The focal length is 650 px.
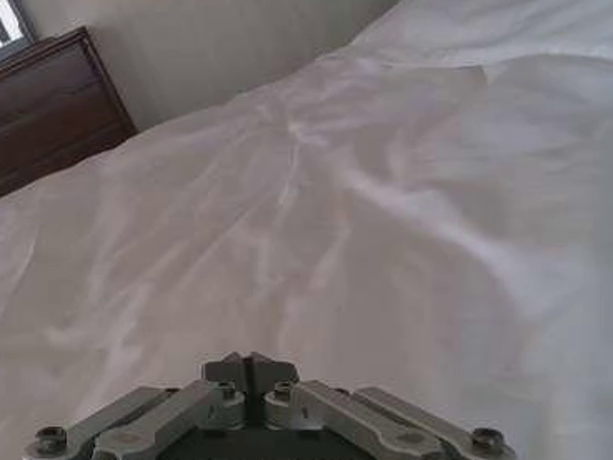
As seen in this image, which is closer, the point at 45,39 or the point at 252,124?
the point at 252,124

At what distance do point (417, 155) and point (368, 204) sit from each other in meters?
0.076

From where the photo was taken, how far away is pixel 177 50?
10.146 ft

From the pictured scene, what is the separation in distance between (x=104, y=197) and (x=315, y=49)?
8.147ft

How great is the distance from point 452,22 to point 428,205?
508 mm

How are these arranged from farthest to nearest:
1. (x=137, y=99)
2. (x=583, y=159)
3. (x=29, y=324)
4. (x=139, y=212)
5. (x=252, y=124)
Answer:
(x=137, y=99) → (x=252, y=124) → (x=139, y=212) → (x=29, y=324) → (x=583, y=159)

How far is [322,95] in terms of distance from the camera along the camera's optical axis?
3.479 feet

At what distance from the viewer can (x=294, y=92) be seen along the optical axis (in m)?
1.185

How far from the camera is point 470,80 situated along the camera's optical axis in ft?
2.600

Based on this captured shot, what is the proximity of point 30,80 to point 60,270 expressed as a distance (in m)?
2.080

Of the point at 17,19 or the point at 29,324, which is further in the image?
the point at 17,19

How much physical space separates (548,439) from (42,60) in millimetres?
2608

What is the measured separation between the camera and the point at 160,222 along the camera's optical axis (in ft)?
2.469

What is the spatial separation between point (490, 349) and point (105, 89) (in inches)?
98.70

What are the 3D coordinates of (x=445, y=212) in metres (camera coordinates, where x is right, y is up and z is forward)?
(0.102, 0.013, 0.507)

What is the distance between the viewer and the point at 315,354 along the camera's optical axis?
40.2cm

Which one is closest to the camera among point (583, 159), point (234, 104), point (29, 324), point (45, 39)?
point (583, 159)

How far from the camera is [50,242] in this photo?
0.827 meters

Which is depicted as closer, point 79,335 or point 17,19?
point 79,335

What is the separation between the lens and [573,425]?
11.99 inches

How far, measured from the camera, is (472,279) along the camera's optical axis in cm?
42.3

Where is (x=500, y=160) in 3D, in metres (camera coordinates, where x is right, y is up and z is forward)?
(0.152, 0.055, 0.544)

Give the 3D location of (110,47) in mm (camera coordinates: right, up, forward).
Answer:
(-929, 870, 3003)
